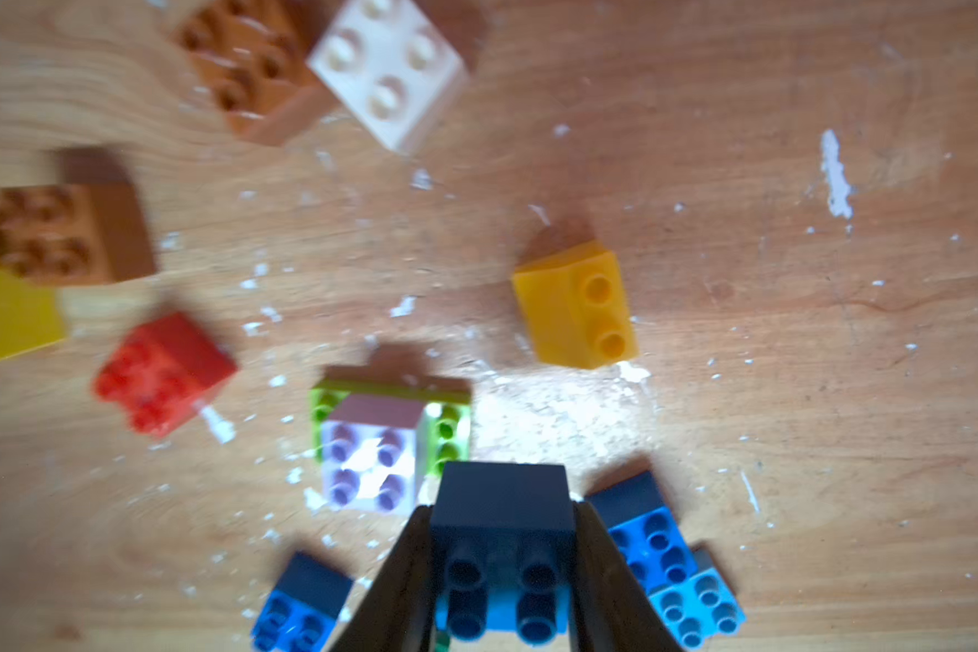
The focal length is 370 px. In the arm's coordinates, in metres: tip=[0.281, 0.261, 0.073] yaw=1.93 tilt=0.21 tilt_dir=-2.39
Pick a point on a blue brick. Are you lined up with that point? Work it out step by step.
Blue brick: pixel (500, 499)
Going straight down, the gripper lands at: (505, 523)
Gap right in the picture ≈ 0.000 m
Gap up in the picture ≈ 0.016 m
Picture right, in the arm's axes = (cos(yaw), sin(yaw)) = (cos(1.93), sin(1.93)) = (-0.352, 0.936)
Picture up, in the arm's axes = (-sin(yaw), cos(yaw)) = (-0.936, -0.352)
Move = gap right · picture right + gap up · picture up = 0.000 · (-0.352, 0.936) + 0.016 · (-0.936, -0.352) = (-0.015, -0.006) m
Target = tip + move = (0.281, 0.261) + (-0.015, -0.006) = (0.266, 0.255) m
Length of the move = √((-0.015)² + (-0.006)²) = 0.016 m
Lined up (within 0.02 m)? 0.016 < 0.02, so yes
